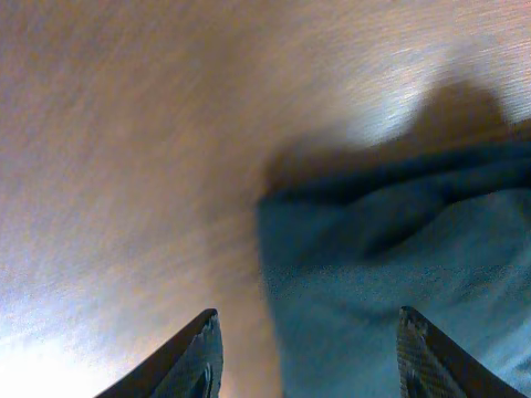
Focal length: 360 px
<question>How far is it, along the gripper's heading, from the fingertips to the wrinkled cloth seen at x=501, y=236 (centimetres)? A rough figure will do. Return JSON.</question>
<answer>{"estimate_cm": 8}</answer>
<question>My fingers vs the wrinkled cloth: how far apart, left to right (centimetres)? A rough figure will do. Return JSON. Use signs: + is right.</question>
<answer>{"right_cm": 10}</answer>
